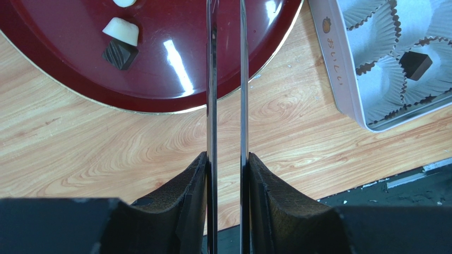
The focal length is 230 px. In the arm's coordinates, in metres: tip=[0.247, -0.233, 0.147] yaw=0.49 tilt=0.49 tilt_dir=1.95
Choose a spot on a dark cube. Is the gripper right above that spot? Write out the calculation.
Dark cube: at (120, 53)
Spot straight below the gripper: (222, 101)
Gap right in the picture ≈ -0.103 m
Gap up in the picture ≈ 0.057 m
Picture right, in the arm's axes = (cos(yaw), sin(yaw)) = (cos(0.49), sin(0.49)) = (0.882, 0.471)
Picture up, in the arm's axes = (-sin(yaw), cos(yaw)) = (-0.471, 0.882)
Move = gap right * picture right + gap up * picture up = -0.103 * (0.882, 0.471) + 0.057 * (-0.471, 0.882) = (-0.118, 0.002) m
Goal = tip + move = (0.247, -0.233) + (-0.118, 0.002) = (0.129, -0.231) m
Distance to move = sqrt((-0.118)^2 + 0.002^2) = 0.118 m
Lined up (within 0.02 m)? 0.118 >= 0.02, so no
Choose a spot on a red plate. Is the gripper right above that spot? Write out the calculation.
Red plate: at (52, 27)
Spot straight below the gripper: (222, 101)
Gap right in the picture ≈ -0.175 m
Gap up in the picture ≈ 0.081 m
Picture right, in the arm's axes = (cos(yaw), sin(yaw)) = (cos(0.49), sin(0.49)) = (0.882, 0.471)
Picture up, in the arm's axes = (-sin(yaw), cos(yaw)) = (-0.471, 0.882)
Move = gap right * picture right + gap up * picture up = -0.175 * (0.882, 0.471) + 0.081 * (-0.471, 0.882) = (-0.193, -0.011) m
Goal = tip + move = (0.247, -0.233) + (-0.193, -0.011) = (0.054, -0.244) m
Distance to move = sqrt((-0.193)^2 + (-0.011)^2) = 0.193 m
Lined up (within 0.02 m)? 0.193 >= 0.02, so no
